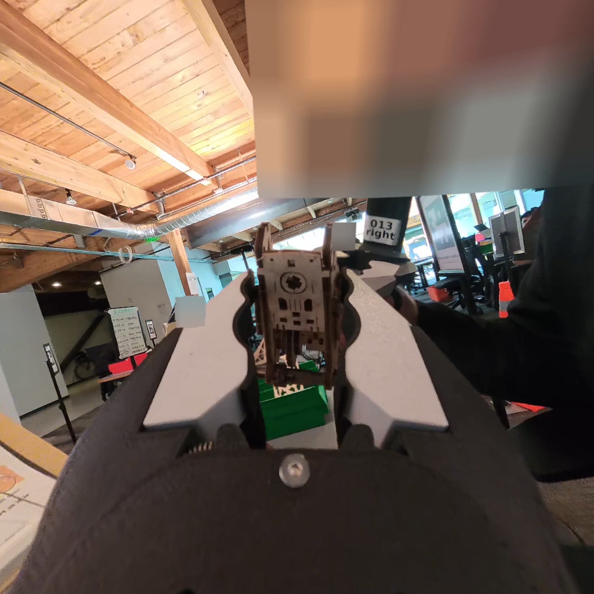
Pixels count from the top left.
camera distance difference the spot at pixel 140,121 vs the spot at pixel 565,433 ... 97.1in
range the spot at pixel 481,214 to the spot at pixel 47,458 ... 227.3in
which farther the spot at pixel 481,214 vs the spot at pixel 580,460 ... The spot at pixel 481,214
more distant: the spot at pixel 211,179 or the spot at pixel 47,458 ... The spot at pixel 211,179
